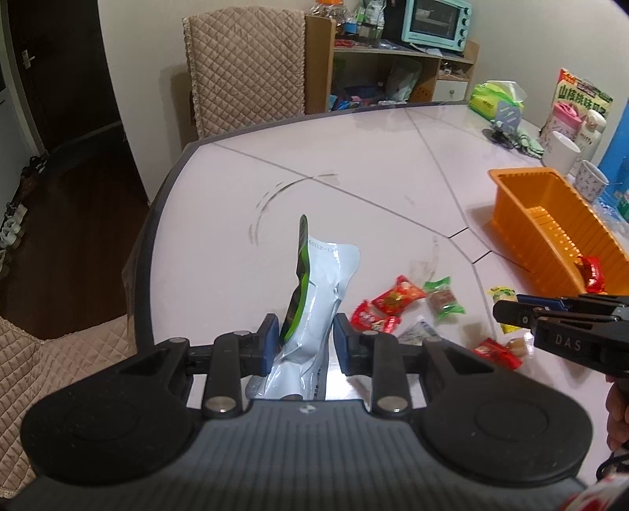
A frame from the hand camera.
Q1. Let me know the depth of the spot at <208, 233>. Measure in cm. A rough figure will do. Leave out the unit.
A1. 32

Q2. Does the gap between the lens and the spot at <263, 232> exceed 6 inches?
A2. yes

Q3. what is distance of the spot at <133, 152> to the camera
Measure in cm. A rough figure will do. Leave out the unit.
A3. 113

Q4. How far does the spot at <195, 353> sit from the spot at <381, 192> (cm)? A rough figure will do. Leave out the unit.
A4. 34

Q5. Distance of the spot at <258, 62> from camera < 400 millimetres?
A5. no

